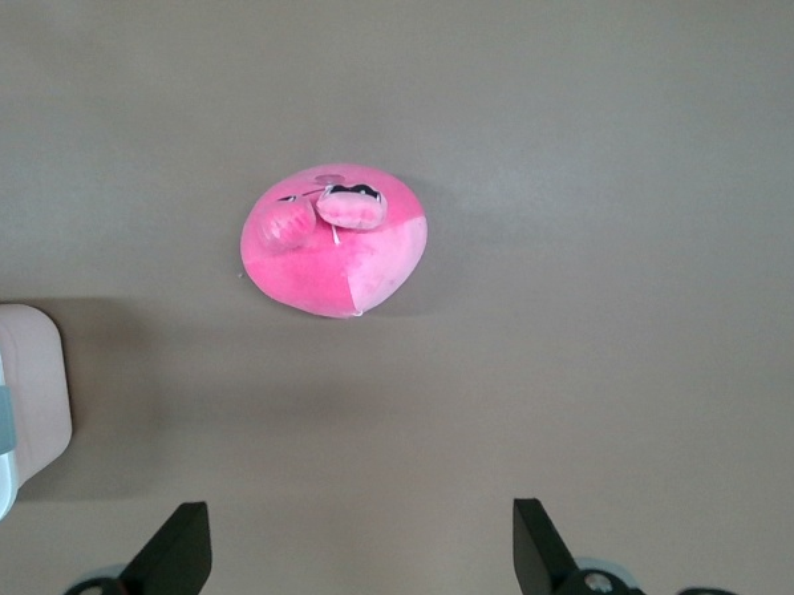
Q1. Need to align with the toy near (337, 242): what's my horizontal and vertical correction? Round it. Tell me briefly.
A1. Just 0.04 meters to the left and 0.09 meters up.

Q2. How far ahead along the tool axis is the toy near (337, 242) from the TCP? Round it. Tell me briefly.
A2. About 0.30 meters.

